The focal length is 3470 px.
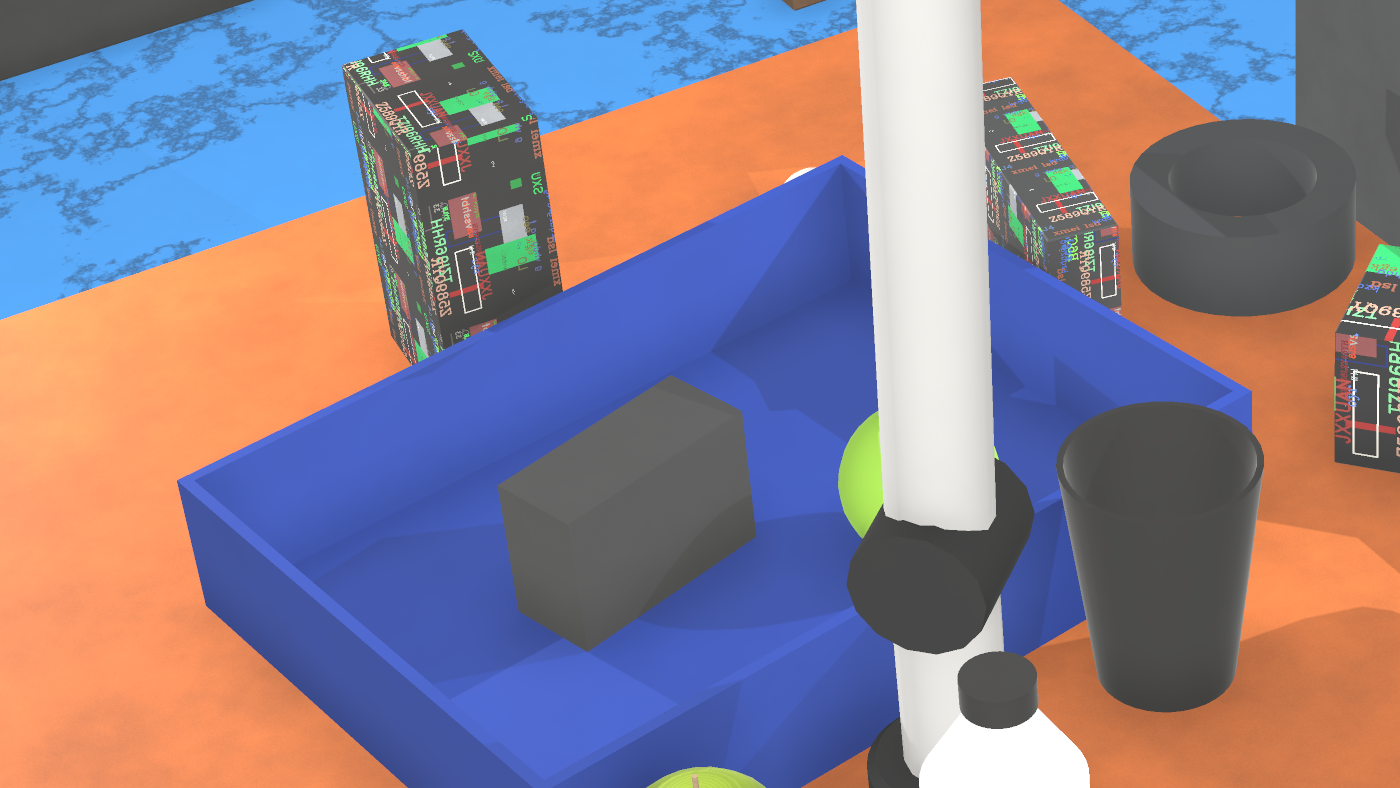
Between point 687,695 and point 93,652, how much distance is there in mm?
291

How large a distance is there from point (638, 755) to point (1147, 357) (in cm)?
35.1

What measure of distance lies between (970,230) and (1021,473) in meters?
0.40

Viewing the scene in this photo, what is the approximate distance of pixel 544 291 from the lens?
5.699 feet

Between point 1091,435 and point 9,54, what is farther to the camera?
point 9,54

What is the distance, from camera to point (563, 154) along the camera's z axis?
6.484 feet

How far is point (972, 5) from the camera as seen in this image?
1249 mm

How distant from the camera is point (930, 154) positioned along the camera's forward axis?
127.2 centimetres

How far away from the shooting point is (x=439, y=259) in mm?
1702

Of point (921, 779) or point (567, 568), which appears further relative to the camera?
point (567, 568)

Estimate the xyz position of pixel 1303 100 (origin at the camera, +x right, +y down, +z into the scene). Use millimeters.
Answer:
(393, -191, 2260)

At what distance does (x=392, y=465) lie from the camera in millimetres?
1692

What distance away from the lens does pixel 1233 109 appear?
139.33 inches

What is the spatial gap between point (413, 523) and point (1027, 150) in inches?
14.28

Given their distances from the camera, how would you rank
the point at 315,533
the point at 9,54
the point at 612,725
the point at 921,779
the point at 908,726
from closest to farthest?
the point at 921,779
the point at 908,726
the point at 612,725
the point at 315,533
the point at 9,54

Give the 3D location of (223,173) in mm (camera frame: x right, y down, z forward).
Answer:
(-499, -231, 3639)

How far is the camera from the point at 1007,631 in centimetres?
155.7
